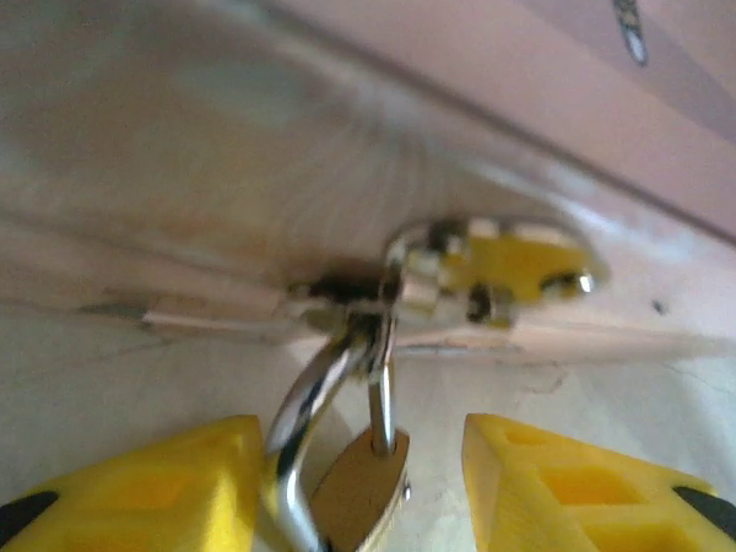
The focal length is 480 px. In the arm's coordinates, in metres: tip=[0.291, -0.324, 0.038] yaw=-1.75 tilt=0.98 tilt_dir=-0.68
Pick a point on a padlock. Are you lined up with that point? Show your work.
Padlock: at (361, 497)
Going straight down, the gripper lands at: (362, 441)
Offset right in the image ~ -0.004 m
Offset up in the image ~ -0.010 m
Image right, in the arm's axes = (cos(yaw), sin(yaw)) = (cos(-1.75), sin(-1.75)) = (-0.178, -0.984)
Image up, in the arm's axes = (-sin(yaw), cos(yaw)) = (0.984, -0.178)
Move = offset right * image right + offset up * image up = -0.004 * (-0.178, -0.984) + (-0.010) * (0.984, -0.178) = (-0.009, 0.006) m
Target = tip + move = (0.291, -0.324) + (-0.009, 0.006) = (0.282, -0.318) m
Distance to move = sqrt((-0.009)**2 + 0.006**2) = 0.011 m
Lined up (within 0.02 m)? 0.011 < 0.02, so yes
